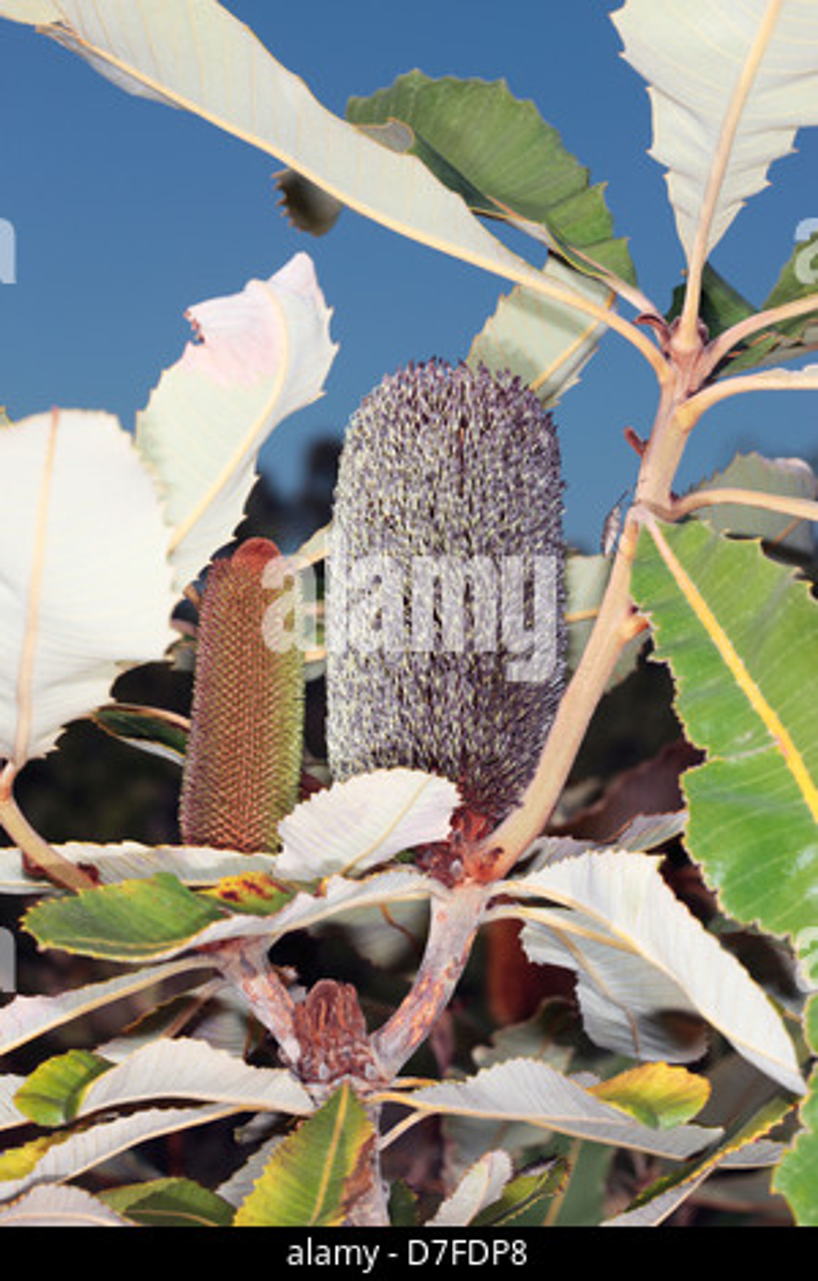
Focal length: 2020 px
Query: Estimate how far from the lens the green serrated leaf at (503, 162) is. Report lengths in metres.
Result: 0.695
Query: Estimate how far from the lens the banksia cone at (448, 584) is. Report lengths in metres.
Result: 0.582
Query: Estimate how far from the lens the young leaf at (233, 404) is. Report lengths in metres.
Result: 0.592
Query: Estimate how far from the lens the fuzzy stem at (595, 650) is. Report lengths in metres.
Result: 0.610
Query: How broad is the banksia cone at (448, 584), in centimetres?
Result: 6.7
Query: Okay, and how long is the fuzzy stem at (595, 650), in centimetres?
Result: 16.5
